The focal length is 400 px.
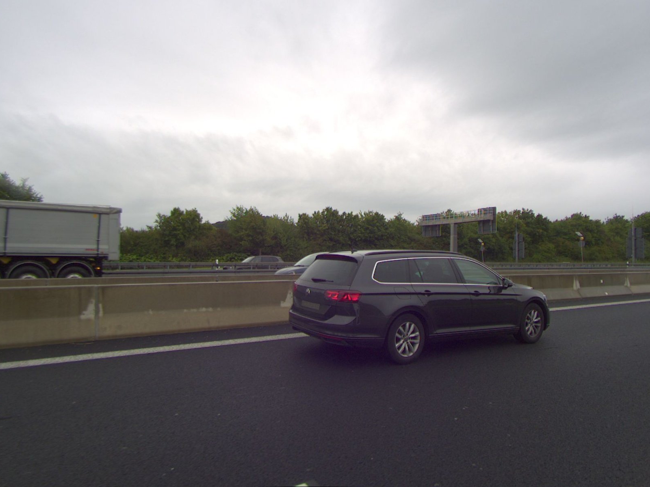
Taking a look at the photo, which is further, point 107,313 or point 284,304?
point 107,313

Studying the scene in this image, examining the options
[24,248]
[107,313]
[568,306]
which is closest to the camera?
[107,313]

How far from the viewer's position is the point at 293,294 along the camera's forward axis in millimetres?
4497

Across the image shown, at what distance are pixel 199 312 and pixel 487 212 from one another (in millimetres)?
56291

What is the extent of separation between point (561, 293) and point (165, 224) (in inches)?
551

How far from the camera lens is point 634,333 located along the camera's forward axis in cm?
745

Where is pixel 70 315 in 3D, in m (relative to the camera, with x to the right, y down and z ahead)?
(-3.90, 1.07, 5.97)

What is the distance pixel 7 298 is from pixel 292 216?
7276 cm

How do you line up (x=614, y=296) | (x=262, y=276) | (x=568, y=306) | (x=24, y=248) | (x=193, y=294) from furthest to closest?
(x=262, y=276)
(x=614, y=296)
(x=24, y=248)
(x=568, y=306)
(x=193, y=294)

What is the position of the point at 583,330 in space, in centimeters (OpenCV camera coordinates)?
(483, 157, 768)

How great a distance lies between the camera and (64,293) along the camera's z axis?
595 cm

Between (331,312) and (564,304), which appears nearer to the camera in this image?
(331,312)

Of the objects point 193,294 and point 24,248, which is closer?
point 193,294

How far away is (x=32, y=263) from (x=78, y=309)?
926 cm

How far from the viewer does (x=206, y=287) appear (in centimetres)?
710

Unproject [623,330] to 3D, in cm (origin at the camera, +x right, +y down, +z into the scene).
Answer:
(558, 157, 771)

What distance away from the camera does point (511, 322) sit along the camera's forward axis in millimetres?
6524

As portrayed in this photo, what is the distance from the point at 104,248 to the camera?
13941 mm

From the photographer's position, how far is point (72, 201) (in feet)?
45.1

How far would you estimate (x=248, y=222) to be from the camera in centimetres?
5428

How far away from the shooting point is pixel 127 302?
6.40 metres

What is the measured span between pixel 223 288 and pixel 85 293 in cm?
220

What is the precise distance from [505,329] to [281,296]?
3997 mm
